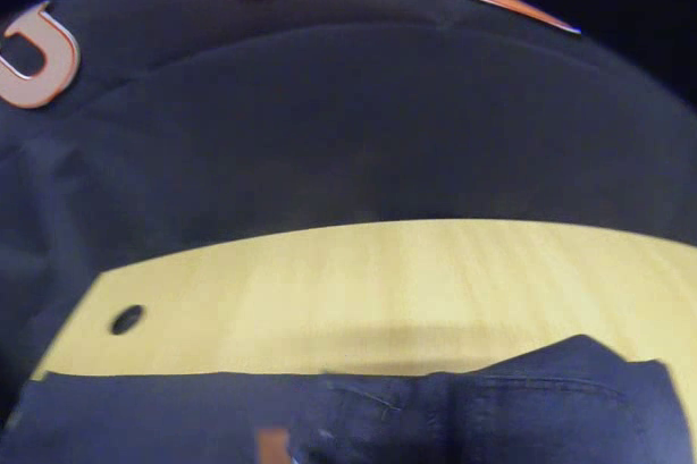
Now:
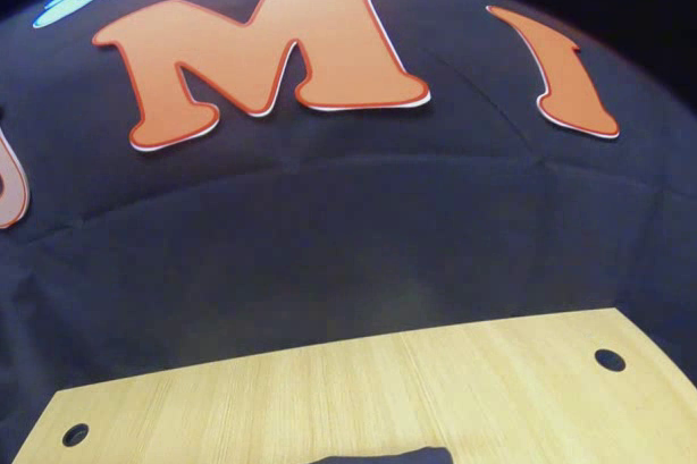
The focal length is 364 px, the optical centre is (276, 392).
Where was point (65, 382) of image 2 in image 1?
[113, 262]
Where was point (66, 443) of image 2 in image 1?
[114, 330]
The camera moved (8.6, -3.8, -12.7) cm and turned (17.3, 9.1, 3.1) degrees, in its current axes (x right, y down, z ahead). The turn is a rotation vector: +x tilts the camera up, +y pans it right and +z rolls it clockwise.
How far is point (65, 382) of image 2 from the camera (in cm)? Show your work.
Match in image 1: (113, 262)
Lens distortion: too large to triangulate
Estimated depth ≈ 71.7 cm
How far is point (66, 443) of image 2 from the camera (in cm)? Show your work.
Match in image 1: (114, 330)
Lens distortion: too large to triangulate
Estimated depth ≈ 54.6 cm
